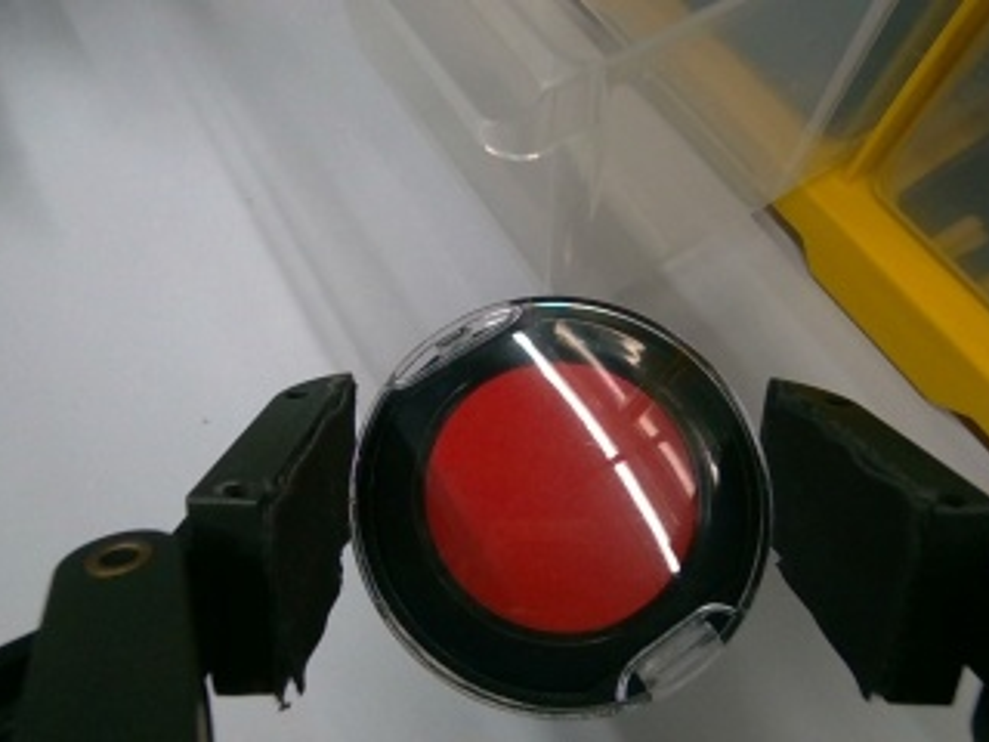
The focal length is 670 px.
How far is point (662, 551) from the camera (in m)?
0.080
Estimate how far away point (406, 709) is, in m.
0.156
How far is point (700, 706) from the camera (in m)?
0.154
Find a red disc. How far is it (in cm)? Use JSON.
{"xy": [560, 480], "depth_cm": 8.3}
